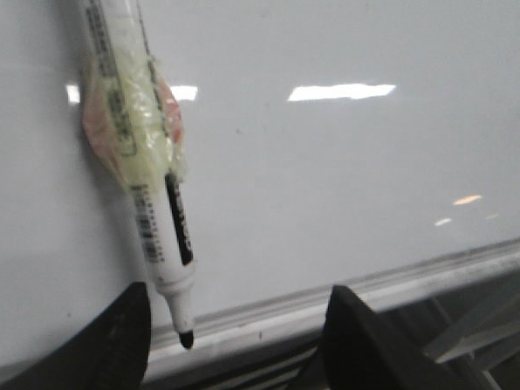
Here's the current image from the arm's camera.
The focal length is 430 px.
how should the end effector move to reach the marker at (x=133, y=141), relative to itself
A. right: 2.8 centimetres; down: 4.4 centimetres; forward: 1.6 centimetres
B. right: 2.8 centimetres; up: 4.4 centimetres; forward: 1.6 centimetres
C. left: 2.8 centimetres; up: 4.4 centimetres; forward: 1.6 centimetres
D. left: 2.8 centimetres; down: 4.4 centimetres; forward: 1.6 centimetres

C.

Q: lateral offset of the whiteboard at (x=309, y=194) from the end effector's fingertips.
A. right: 3.1 centimetres
B. left: 3.1 centimetres

A.

How far ahead along the tool axis is the whiteboard from the TCP?
A. 7.8 centimetres
B. 3.0 centimetres
C. 4.9 centimetres

A.

